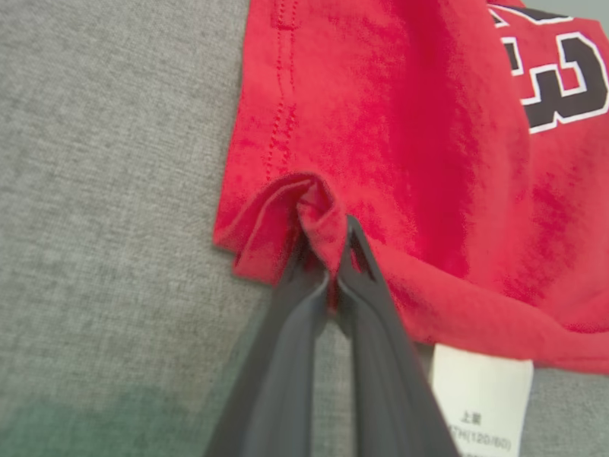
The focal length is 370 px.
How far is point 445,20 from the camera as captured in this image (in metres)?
0.13

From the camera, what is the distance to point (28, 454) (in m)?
0.07

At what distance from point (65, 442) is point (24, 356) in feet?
0.06

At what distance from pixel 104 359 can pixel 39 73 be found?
0.07 metres

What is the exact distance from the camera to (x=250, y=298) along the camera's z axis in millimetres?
98

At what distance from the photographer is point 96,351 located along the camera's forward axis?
8.0 centimetres

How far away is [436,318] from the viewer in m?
0.10

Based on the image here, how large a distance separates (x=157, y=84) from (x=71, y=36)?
2.5cm

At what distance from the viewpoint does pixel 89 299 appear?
0.08 metres

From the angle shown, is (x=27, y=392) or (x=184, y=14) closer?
(x=27, y=392)

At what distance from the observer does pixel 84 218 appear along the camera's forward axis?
0.284ft

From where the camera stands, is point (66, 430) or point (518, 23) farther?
point (518, 23)

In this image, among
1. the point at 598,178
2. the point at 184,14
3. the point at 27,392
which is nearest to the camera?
the point at 27,392

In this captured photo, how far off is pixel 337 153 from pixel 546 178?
0.316 feet

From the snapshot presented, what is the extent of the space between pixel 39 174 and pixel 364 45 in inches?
4.49

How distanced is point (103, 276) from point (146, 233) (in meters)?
0.01

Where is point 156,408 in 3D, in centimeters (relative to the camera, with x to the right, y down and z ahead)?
(-3.1, 3.8, 8.2)

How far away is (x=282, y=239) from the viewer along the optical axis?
3.86 inches

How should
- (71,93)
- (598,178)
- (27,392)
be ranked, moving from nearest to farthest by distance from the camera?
(27,392) → (71,93) → (598,178)

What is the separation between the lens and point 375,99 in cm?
13.3

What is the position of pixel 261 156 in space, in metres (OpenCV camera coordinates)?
(-0.012, -0.021, 0.109)

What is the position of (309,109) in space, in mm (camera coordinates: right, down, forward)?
(2, -40, 122)

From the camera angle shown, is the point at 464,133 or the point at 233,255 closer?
the point at 233,255
